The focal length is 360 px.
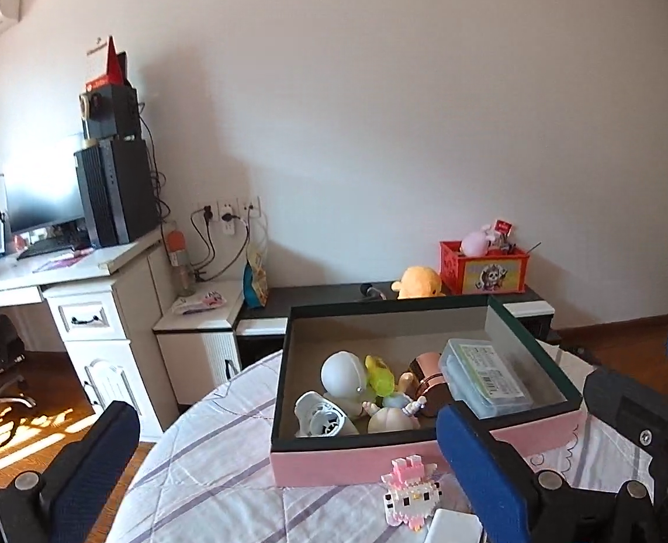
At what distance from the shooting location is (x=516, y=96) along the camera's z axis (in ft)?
4.25

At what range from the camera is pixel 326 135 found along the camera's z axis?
133.1cm

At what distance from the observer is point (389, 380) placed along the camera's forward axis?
13.36 inches

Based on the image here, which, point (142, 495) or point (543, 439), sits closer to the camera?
point (142, 495)

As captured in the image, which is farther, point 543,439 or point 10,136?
point 10,136

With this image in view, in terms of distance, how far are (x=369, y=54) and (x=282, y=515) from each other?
1.46 metres

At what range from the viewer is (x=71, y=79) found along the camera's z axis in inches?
45.56

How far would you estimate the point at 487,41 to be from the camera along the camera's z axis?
4.001ft

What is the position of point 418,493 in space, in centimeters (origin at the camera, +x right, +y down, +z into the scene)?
(6.7, 15.9, 22.3)

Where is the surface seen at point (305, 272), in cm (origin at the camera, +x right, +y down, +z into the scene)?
(-11.9, 0.5, 149.9)

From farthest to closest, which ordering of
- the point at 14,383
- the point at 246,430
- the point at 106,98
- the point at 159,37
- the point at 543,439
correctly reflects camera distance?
the point at 14,383 → the point at 159,37 → the point at 106,98 → the point at 246,430 → the point at 543,439

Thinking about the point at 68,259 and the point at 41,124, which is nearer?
the point at 68,259

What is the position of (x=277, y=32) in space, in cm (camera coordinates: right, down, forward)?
(-18.5, -95.5, 118.9)

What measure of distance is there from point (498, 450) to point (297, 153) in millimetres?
1378

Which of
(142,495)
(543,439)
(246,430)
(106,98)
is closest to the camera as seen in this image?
(142,495)

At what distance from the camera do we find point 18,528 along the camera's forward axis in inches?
1.35

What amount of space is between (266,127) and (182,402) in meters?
1.13

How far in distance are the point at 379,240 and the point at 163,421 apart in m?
1.10

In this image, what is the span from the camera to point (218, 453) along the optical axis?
0.29m

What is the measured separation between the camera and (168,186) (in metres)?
1.35

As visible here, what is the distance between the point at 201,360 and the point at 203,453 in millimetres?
963

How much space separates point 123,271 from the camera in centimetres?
98.6

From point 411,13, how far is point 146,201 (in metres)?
1.31
